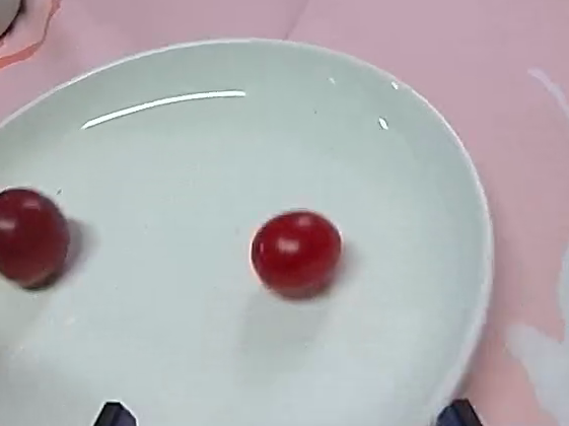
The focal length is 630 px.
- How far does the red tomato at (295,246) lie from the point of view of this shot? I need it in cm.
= 21.9
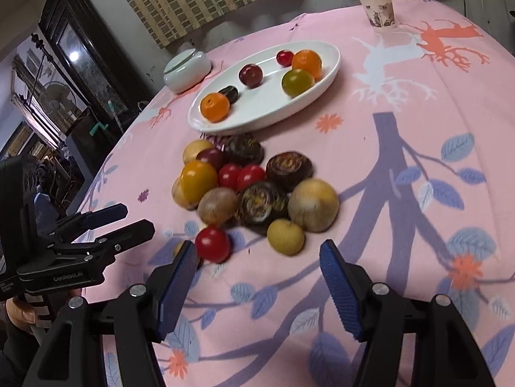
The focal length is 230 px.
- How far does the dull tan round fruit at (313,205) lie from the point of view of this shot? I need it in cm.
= 16.3
